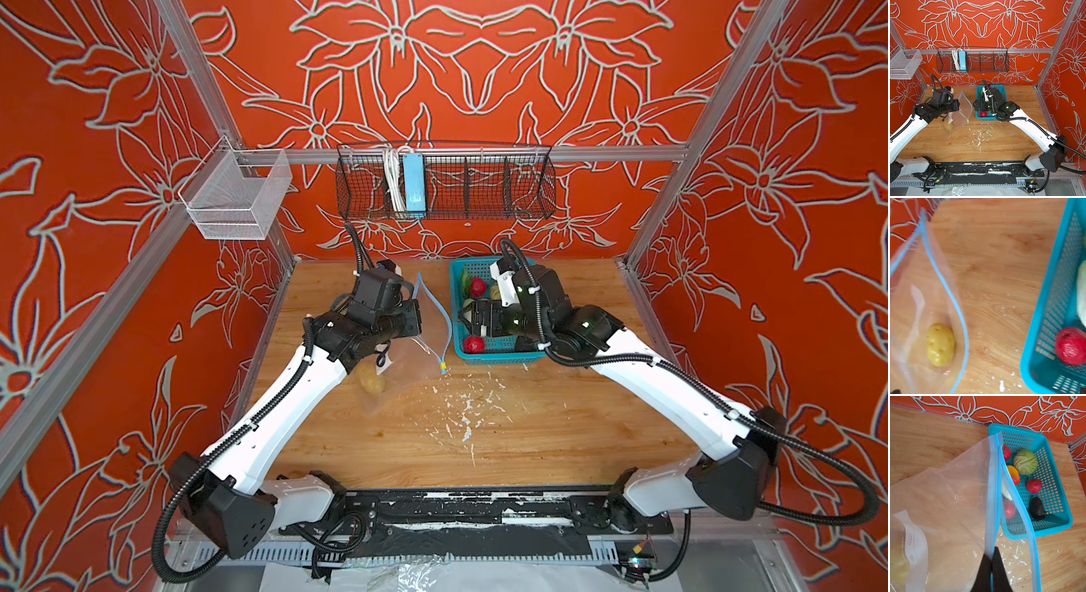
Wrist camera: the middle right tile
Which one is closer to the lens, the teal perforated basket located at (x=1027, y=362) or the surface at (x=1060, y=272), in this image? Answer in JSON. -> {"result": "teal perforated basket located at (x=1027, y=362)"}
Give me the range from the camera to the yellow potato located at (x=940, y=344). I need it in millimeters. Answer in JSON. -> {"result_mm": 422}
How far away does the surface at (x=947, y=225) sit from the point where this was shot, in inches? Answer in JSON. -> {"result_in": 25.7}
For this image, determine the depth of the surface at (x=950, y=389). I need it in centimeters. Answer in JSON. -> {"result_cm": 40.0}
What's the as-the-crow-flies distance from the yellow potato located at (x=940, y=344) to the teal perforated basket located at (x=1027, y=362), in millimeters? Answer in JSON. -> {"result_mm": 235}
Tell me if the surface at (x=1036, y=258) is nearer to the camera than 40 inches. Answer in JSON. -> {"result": true}
